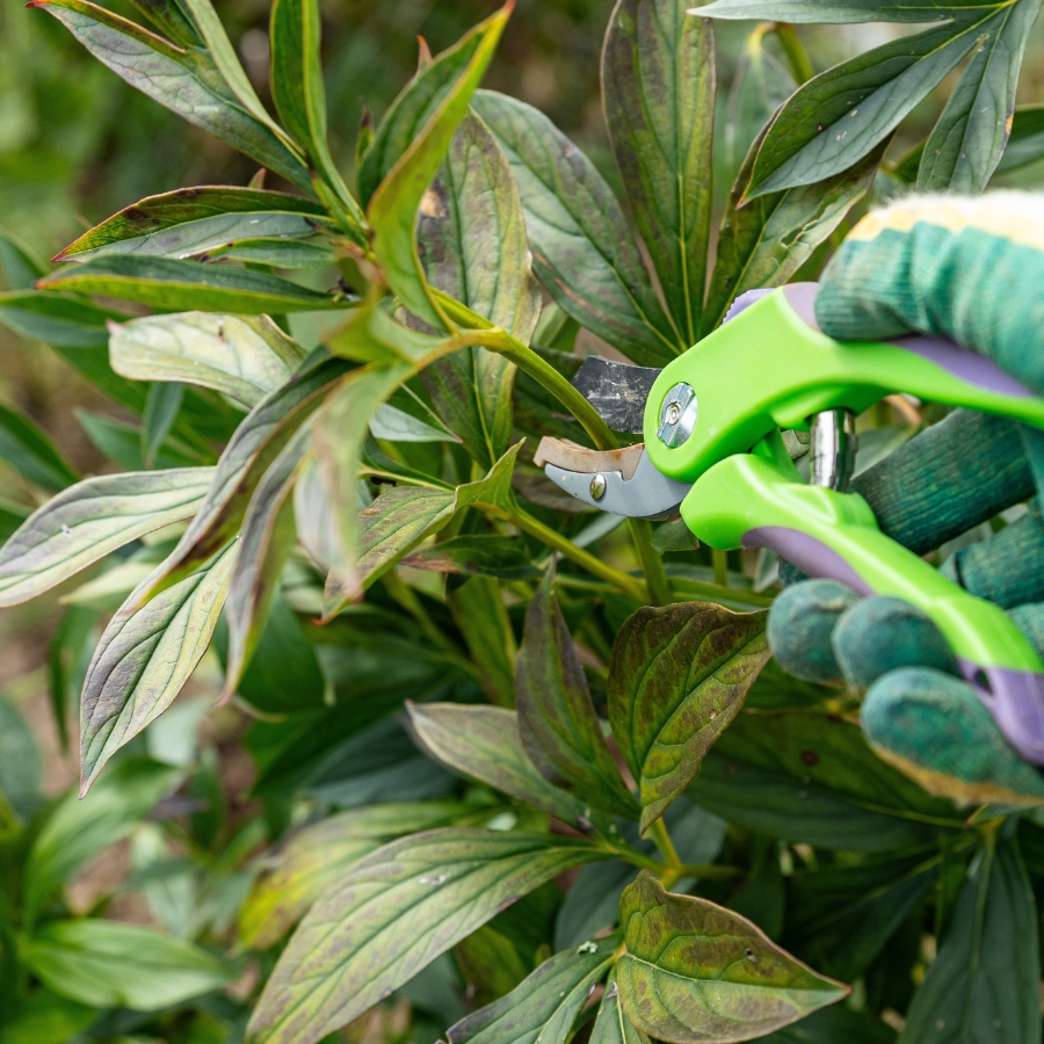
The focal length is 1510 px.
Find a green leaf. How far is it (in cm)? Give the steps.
Pixel: (480, 283)
Endpoints: (469, 111), (480, 465)
Apparent span = sqrt((480 - 469)^2 + (465 - 111)^2) = 354 px
Actual span: about 12.0 cm
Distance from the camera = focal length * actual span / apparent span = 1510 * 12.0 / 354 = 51.2 cm
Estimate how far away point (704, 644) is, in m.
0.480
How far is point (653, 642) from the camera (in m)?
0.495
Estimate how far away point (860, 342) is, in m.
0.413
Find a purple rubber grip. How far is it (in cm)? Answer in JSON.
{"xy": [992, 686], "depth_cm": 37.4}
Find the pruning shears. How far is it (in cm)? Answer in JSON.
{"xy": [814, 512], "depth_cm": 41.6}
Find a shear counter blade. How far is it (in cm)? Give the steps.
Pixel: (611, 479)
Endpoints: (537, 456), (682, 500)
Apparent span = sqrt((682 - 537)^2 + (500 - 456)^2) = 152 px
Actual span: about 4.9 cm
Distance from the camera = focal length * actual span / apparent span = 1510 * 4.9 / 152 = 48.7 cm
